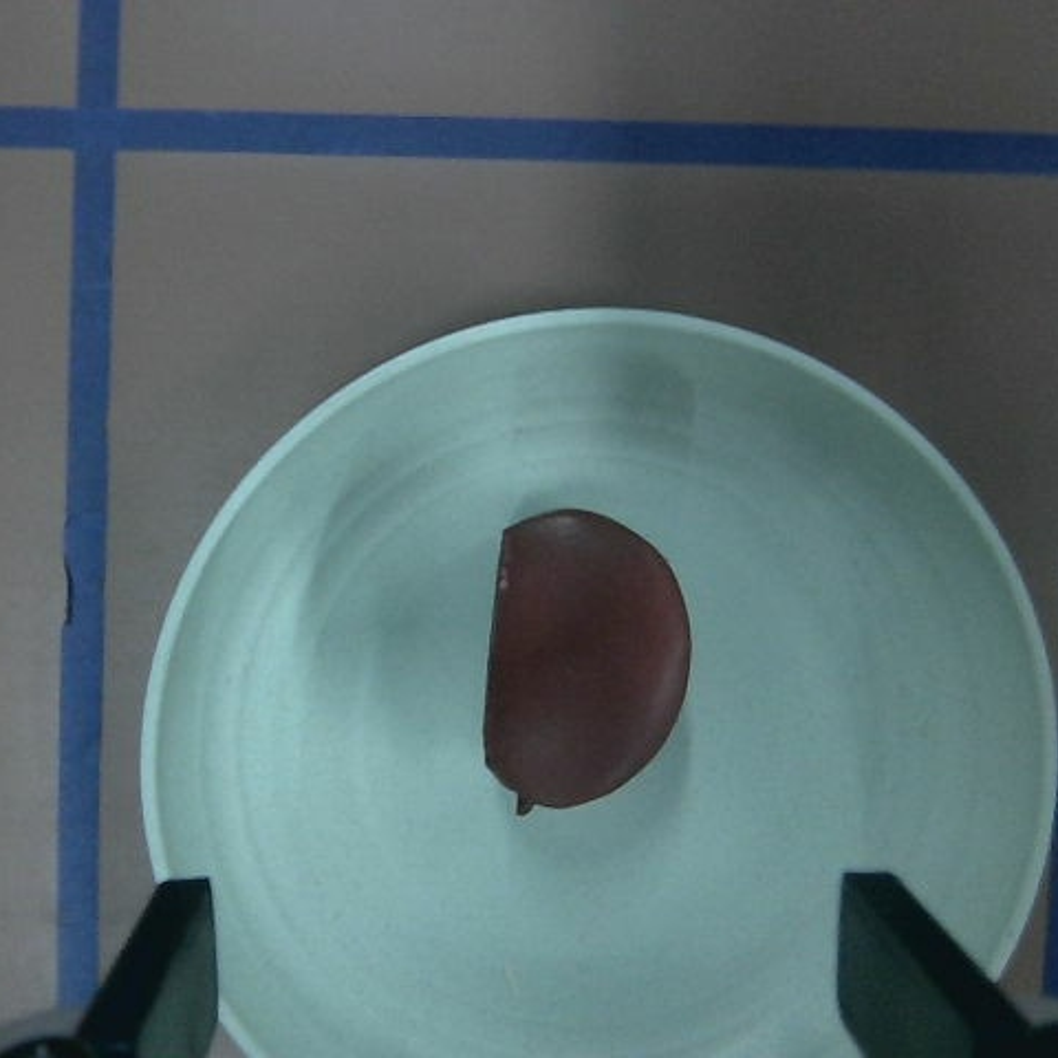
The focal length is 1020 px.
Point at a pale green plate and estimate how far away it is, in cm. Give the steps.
Position in the image: (347, 664)
Opposite edges: (148, 683), (1050, 683)
Size in pixels = 1050 - 148 = 902 px
Physical size ≈ 19.6 cm
Distance from the camera = focal length * physical size / size in pixels = 1020 * 19.6 / 902 = 22.2 cm
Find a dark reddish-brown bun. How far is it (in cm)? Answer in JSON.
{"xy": [585, 657], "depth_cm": 20.6}
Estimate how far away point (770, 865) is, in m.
0.245
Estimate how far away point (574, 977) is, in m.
0.246
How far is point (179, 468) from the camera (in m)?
0.246
